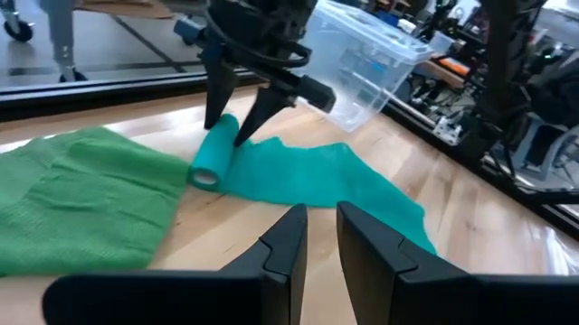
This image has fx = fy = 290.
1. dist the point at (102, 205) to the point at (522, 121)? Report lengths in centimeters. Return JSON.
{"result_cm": 64.0}
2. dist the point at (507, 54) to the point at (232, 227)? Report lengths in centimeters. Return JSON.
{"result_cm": 46.5}
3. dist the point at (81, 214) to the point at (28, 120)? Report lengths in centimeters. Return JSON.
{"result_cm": 12.5}
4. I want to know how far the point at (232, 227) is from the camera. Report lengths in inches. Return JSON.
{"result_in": 10.4}
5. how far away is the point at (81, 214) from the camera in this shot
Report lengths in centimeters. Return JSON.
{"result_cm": 21.2}
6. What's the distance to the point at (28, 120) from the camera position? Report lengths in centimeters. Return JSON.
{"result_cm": 26.3}
